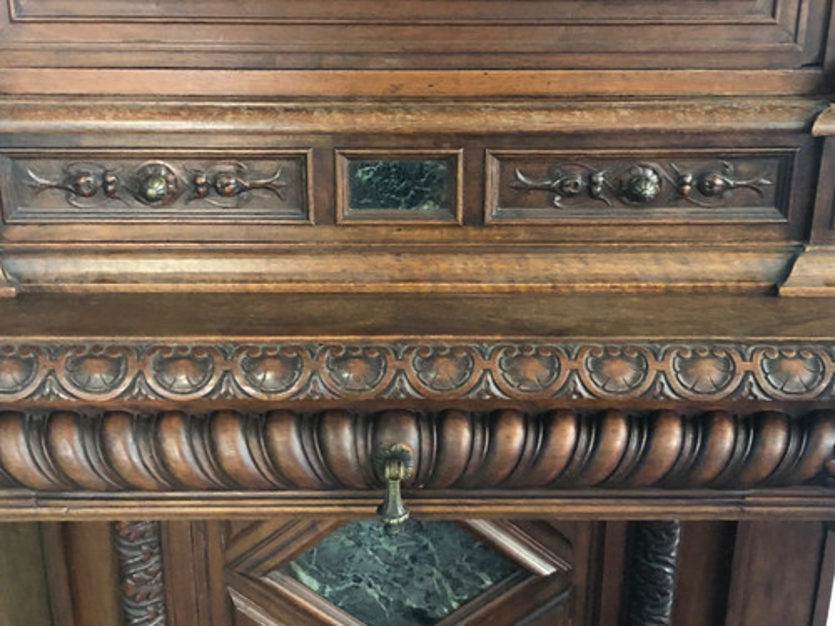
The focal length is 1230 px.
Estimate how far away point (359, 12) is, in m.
1.05
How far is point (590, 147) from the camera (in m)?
1.07
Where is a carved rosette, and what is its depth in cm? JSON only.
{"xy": [182, 371], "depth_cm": 94.2}
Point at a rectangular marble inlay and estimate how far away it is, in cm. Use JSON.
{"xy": [399, 187], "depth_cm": 108.0}
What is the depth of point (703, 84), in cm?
106.5
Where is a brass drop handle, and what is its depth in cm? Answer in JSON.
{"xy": [393, 479], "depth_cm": 96.0}
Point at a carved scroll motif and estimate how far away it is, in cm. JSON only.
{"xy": [157, 184], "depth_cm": 106.0}
